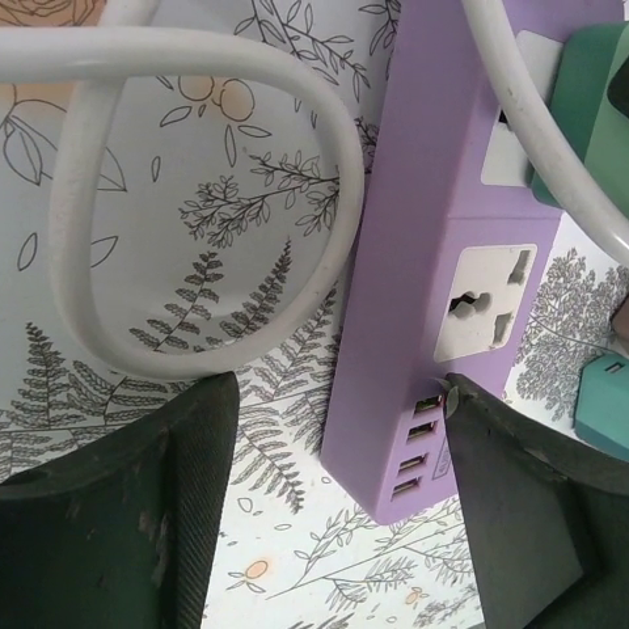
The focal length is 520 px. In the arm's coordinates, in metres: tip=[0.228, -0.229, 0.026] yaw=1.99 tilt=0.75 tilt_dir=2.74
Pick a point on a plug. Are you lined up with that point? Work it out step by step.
Plug: at (627, 131)
Where the gripper would land if lowered vertically: (304, 355)
Offset right in the image ≈ 0.045 m
Offset up in the image ≈ 0.069 m
Image right, in the arm's axes = (cos(yaw), sin(yaw)) = (cos(1.99), sin(1.99)) = (-0.407, 0.913)
Image up, in the arm's axes = (-sin(yaw), cos(yaw)) = (-0.913, -0.407)
Move = offset right · image right + offset up · image up = 0.045 · (-0.407, 0.913) + 0.069 · (-0.913, -0.407) = (-0.081, 0.013) m
Target = tip + move = (0.228, -0.229) + (-0.081, 0.013) = (0.147, -0.216) m
Length of the move = √((-0.081)² + 0.013²) = 0.082 m
Lined up (within 0.02 m)? 0.082 ≥ 0.02, so no
